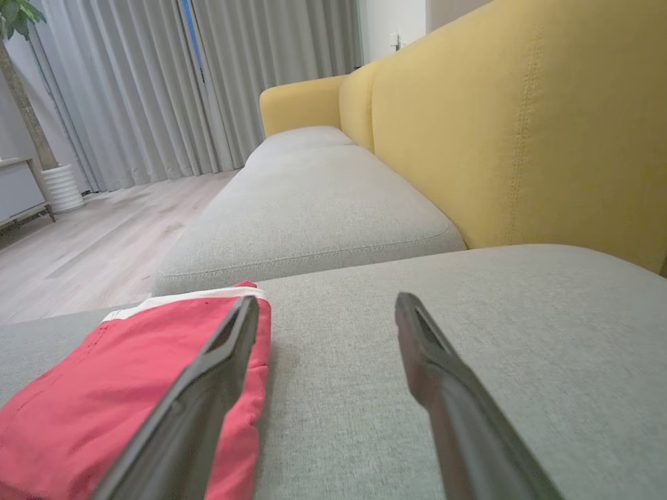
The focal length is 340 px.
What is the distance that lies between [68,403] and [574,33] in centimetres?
62.7

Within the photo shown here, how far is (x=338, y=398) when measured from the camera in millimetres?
219

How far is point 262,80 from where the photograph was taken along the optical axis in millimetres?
3275

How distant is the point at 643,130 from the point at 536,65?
173 millimetres

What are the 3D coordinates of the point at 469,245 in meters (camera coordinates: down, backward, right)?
(-0.007, -0.626, 0.244)

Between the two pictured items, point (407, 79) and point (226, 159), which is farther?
point (226, 159)

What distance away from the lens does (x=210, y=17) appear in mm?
3057

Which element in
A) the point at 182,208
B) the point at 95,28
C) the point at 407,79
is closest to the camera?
the point at 407,79

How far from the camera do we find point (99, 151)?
3.341 meters

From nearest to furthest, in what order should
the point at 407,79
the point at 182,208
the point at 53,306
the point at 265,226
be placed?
1. the point at 265,226
2. the point at 407,79
3. the point at 53,306
4. the point at 182,208

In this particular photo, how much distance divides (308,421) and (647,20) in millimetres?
600

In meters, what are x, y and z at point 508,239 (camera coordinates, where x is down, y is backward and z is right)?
(-0.015, -0.551, 0.276)

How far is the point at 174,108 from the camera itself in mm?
3273

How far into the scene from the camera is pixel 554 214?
0.517 meters

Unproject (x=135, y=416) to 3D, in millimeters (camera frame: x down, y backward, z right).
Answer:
(96, -186, -114)

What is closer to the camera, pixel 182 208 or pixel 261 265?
pixel 261 265

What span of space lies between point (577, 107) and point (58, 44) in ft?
13.350

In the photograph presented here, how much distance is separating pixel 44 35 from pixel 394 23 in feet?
10.057

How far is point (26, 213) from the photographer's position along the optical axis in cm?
228.5

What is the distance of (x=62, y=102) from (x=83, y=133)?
302 mm

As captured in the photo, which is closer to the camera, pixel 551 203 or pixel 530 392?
pixel 530 392

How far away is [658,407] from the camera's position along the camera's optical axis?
19.4cm

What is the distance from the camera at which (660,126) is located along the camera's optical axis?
1.541ft
